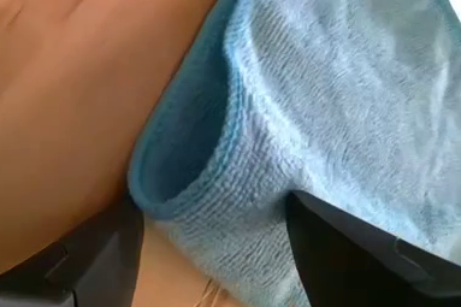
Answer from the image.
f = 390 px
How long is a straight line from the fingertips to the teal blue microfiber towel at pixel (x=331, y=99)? Close to 0.076 m.
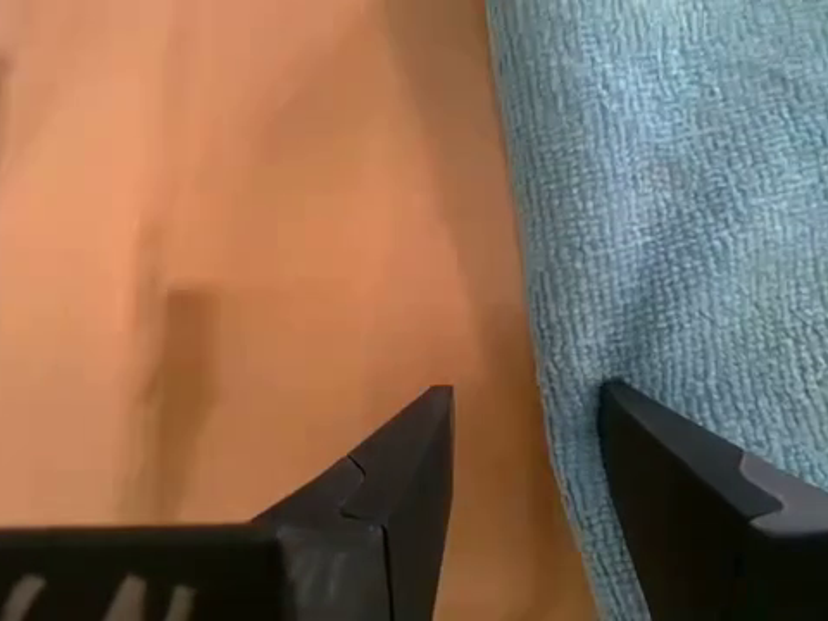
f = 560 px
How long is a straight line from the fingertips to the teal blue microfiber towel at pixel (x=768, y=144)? Close to 0.073 m.
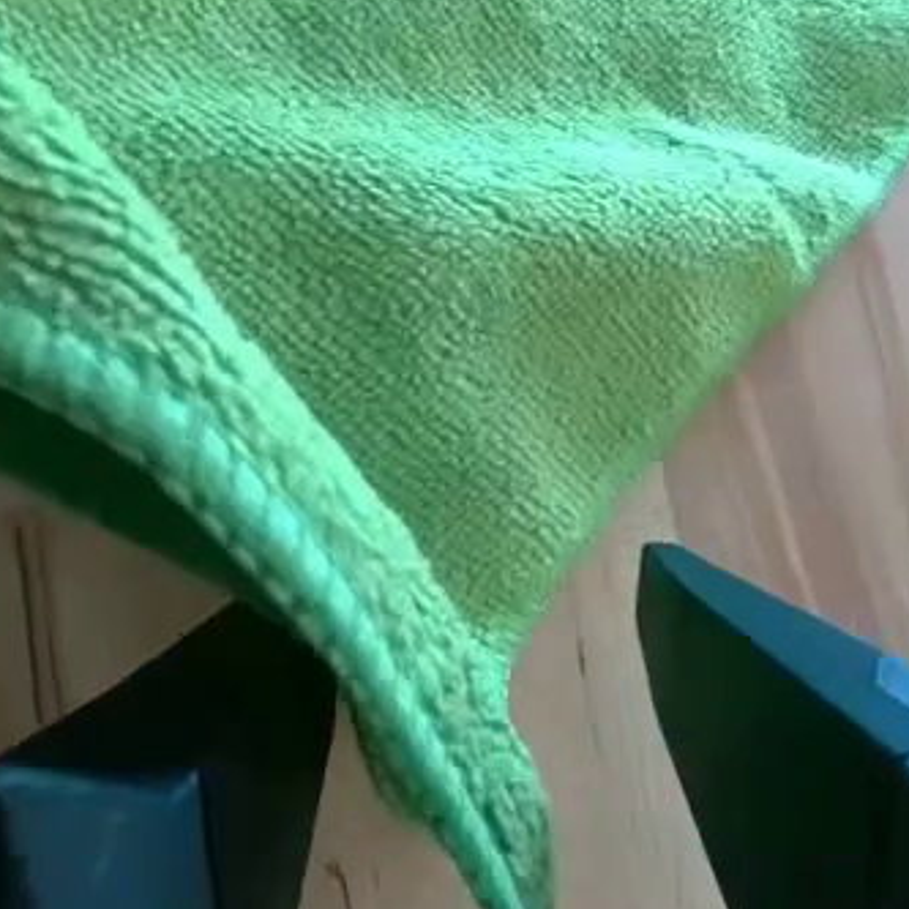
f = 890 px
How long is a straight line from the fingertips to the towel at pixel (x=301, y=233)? Close to 0.053 m.
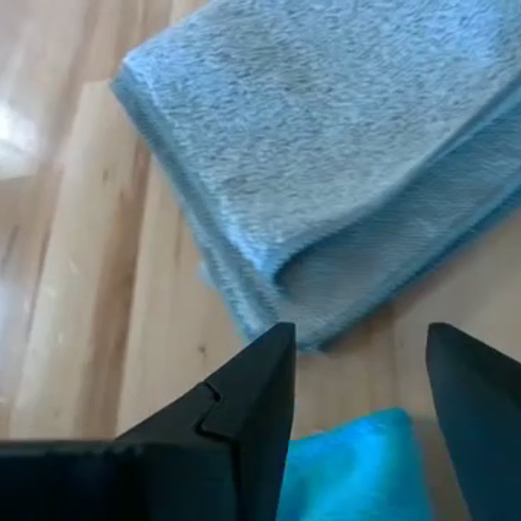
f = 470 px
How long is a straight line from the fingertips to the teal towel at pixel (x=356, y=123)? Close to 0.092 m.
